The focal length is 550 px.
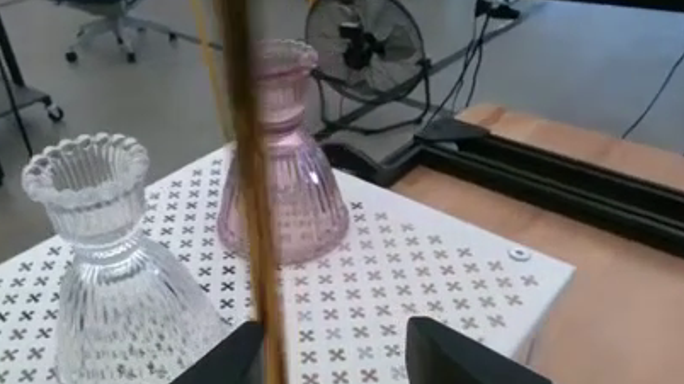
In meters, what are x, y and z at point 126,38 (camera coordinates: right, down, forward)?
(-1.340, -0.955, 3.380)

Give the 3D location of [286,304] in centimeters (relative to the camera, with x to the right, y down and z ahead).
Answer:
(-2.4, 4.9, 23.6)

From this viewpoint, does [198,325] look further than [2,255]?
No

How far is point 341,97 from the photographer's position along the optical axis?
2.80 metres

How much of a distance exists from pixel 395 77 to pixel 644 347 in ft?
7.03

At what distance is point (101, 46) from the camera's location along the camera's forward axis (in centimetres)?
344.9

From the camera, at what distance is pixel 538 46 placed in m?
3.33

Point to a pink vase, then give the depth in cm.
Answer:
(286, 169), 25.7 cm

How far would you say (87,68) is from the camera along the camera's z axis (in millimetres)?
3134

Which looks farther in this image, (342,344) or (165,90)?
(165,90)

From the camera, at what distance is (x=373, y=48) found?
2424 millimetres

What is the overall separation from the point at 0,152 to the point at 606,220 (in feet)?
8.36

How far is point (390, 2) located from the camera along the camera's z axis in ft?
7.56

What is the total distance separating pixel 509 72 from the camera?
3.04m

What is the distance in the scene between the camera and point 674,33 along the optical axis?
3443 millimetres

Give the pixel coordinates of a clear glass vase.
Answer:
[111, 277]

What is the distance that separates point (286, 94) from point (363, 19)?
2.29 m

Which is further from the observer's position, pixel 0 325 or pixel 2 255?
pixel 2 255
